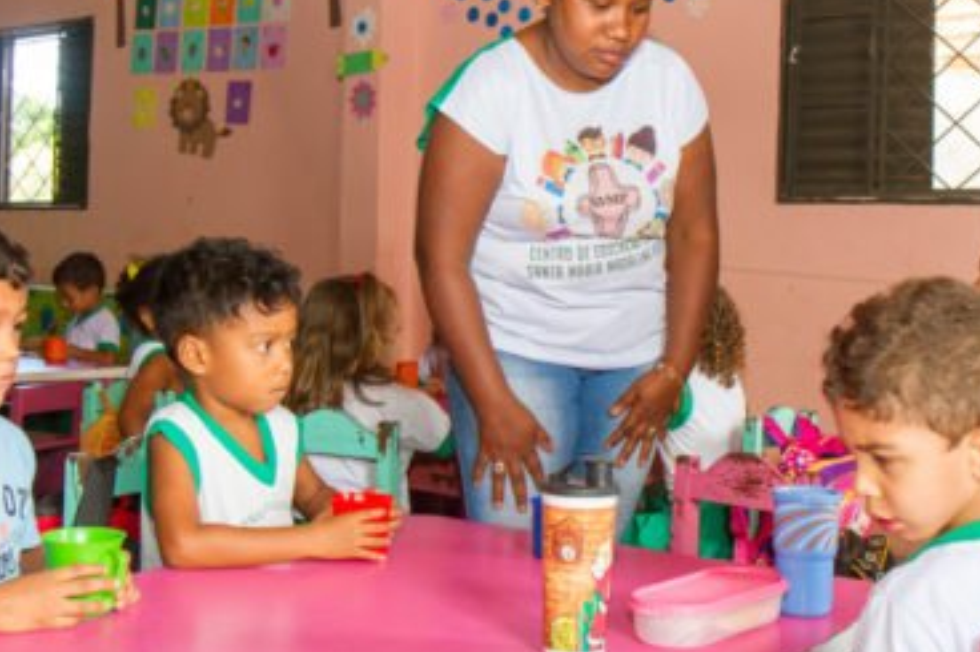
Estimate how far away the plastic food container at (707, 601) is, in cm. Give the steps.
Edges: (633, 629), (785, 582)
Actual size ≈ 16.2 cm
Apparent size = sqrt((785 - 633)^2 + (629 - 582)^2) = 159 px
Focal length ≈ 1360 px
Depth = focal length * actual size / apparent size = 1360 * 16.2 / 159 = 138.6 cm
